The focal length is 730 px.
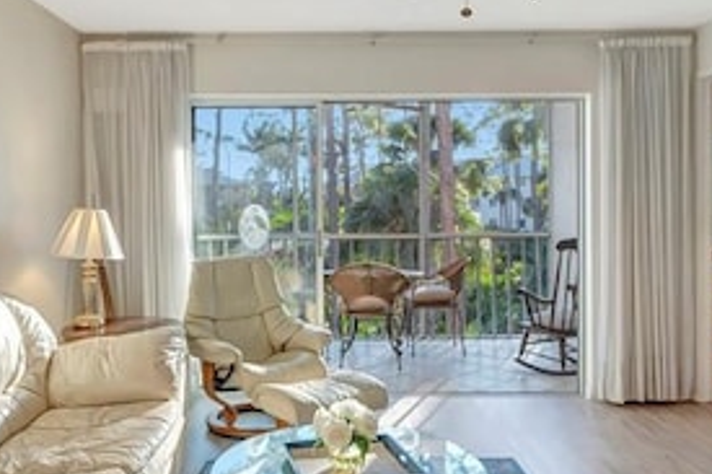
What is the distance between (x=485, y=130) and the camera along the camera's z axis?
6549 millimetres

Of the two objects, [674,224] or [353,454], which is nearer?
[353,454]

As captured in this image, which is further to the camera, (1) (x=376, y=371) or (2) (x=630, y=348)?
(1) (x=376, y=371)

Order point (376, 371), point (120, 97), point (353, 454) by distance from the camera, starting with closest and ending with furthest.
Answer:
point (353, 454), point (120, 97), point (376, 371)

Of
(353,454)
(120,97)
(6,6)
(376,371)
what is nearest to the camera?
(353,454)

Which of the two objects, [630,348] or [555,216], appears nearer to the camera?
[630,348]

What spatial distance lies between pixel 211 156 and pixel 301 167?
66 centimetres

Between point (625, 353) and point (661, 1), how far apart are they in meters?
2.18

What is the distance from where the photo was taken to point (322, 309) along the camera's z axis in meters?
5.40

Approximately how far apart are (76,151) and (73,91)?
38cm

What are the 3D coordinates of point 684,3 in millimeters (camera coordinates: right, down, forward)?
(1862, -1329, 4164)

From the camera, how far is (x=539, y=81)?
4819 mm

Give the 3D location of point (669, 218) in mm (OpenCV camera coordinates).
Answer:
(2001, -124, 4760)

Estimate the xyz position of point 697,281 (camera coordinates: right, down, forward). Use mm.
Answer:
(2198, 276, 4815)

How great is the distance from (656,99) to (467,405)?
230 centimetres

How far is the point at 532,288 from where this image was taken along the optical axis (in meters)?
6.75

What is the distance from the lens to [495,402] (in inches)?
190

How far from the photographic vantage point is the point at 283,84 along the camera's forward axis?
476cm

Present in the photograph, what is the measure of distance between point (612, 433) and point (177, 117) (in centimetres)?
323

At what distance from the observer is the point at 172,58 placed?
4.66 meters

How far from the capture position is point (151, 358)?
326 centimetres

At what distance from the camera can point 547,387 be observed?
17.2ft

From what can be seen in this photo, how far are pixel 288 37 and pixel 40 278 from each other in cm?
215
